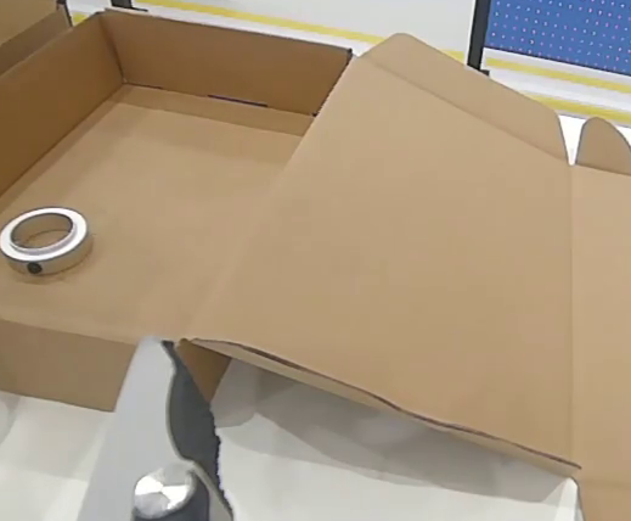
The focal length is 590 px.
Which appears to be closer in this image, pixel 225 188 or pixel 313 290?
pixel 313 290

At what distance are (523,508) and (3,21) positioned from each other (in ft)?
1.863

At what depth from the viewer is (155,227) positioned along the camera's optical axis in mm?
440

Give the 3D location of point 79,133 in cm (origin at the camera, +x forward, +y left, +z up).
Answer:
(52.8, 18.0, 9.9)

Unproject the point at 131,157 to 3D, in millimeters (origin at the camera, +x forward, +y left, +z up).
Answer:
(501, 135, 77)

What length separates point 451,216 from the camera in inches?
15.12

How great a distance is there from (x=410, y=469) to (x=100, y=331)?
159 millimetres

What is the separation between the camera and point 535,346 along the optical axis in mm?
324

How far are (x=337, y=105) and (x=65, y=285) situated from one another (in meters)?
0.210

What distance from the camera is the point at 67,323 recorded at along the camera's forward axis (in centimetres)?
29.5

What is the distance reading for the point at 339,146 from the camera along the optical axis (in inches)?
15.83

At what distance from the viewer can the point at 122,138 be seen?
520mm

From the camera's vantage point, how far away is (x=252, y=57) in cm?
53.1

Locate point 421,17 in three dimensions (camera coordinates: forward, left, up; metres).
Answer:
(2.391, -0.424, 0.982)

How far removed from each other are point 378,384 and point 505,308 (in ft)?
0.345

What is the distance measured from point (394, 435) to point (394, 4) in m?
2.380

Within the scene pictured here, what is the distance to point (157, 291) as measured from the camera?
39.5 centimetres

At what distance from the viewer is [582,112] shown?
215.8 centimetres

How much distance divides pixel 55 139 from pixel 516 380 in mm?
400
